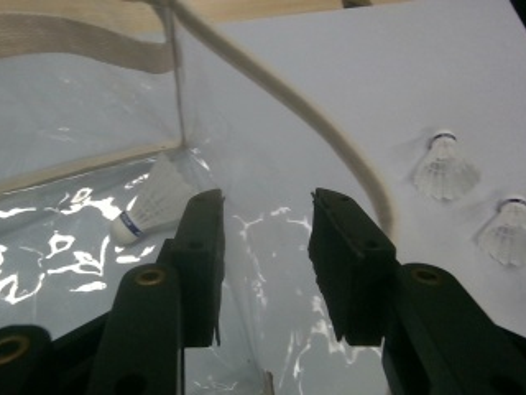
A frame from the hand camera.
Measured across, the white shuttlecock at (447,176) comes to 5.8cm.
